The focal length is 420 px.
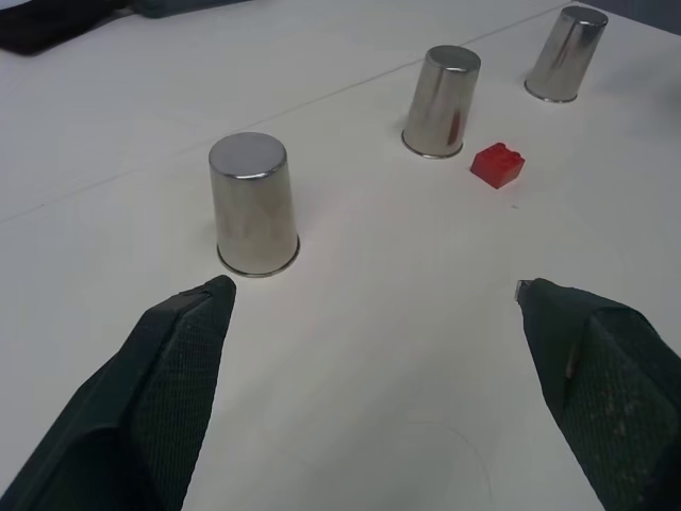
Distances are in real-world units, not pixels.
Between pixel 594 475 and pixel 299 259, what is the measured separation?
229mm

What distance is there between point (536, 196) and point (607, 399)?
0.31 m

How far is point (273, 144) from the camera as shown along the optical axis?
0.24 metres

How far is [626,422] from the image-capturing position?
6.4cm

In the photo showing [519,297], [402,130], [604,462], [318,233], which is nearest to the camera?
[604,462]

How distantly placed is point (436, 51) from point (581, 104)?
214 millimetres

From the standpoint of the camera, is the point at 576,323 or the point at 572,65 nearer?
the point at 576,323

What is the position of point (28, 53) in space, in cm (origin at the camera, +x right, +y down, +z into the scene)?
(-33.6, -21.9, 44.6)

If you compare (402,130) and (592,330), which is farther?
(402,130)

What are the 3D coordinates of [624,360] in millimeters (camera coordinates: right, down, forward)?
(44, 16, 64)

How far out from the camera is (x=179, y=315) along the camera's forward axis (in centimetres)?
7.4

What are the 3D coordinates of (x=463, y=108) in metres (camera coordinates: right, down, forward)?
(0.100, -0.122, 0.341)

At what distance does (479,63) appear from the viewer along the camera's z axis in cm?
32.4

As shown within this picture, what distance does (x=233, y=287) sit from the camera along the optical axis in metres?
0.10

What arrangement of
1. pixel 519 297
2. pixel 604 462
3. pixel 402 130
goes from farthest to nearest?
1. pixel 402 130
2. pixel 519 297
3. pixel 604 462

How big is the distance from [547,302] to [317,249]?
214 millimetres

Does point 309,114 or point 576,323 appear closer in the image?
point 576,323

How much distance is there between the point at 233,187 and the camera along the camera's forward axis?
23.2 centimetres

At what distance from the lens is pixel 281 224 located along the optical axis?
0.26m

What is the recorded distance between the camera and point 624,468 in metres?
0.07

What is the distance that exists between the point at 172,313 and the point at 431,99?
0.31 meters

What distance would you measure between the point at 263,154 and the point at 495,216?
18.6 centimetres

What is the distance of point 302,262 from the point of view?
0.28 metres
